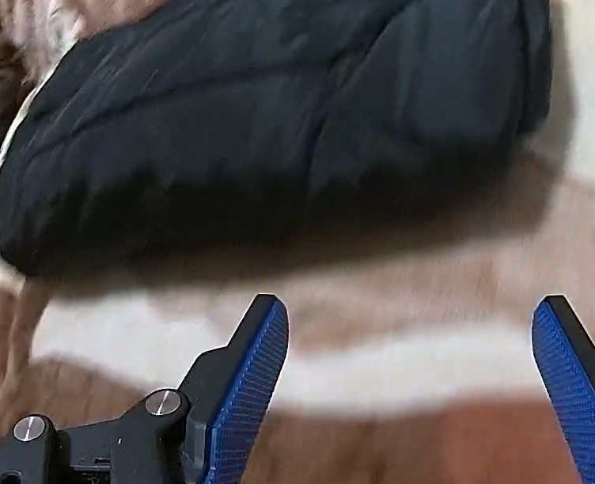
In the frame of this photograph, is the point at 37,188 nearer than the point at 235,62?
No

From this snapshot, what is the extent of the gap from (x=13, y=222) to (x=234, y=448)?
0.41 meters

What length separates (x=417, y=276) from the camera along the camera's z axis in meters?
0.27

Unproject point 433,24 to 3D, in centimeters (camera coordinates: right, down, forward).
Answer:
(6.9, -11.5, 23.2)

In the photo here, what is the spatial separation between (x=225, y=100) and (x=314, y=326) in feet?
0.46

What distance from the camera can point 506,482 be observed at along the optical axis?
0.612 ft

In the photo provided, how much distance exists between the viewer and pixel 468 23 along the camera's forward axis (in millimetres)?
223

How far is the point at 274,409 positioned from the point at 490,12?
0.25 metres

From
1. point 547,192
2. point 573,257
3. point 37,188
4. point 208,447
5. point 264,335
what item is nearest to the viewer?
point 208,447

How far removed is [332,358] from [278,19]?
20.0 cm

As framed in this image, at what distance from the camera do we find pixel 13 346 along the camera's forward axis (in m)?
0.43

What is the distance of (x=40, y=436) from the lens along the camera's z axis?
0.08 metres

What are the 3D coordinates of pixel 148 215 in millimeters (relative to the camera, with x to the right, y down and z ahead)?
(-99, -15, 310)

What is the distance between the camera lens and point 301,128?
25.4cm

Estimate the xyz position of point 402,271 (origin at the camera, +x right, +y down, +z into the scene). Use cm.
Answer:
(6.0, 1.7, 27.5)

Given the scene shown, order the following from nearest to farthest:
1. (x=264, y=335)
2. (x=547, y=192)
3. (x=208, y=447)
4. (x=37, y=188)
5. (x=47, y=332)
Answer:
(x=208, y=447), (x=264, y=335), (x=547, y=192), (x=37, y=188), (x=47, y=332)

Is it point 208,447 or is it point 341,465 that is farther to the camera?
point 341,465

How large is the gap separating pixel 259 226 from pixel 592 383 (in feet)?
0.78

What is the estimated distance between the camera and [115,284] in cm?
40.4

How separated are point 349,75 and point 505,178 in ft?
0.37

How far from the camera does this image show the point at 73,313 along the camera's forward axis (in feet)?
1.35

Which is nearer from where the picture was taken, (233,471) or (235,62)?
(233,471)

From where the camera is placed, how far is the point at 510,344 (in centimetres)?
22.3
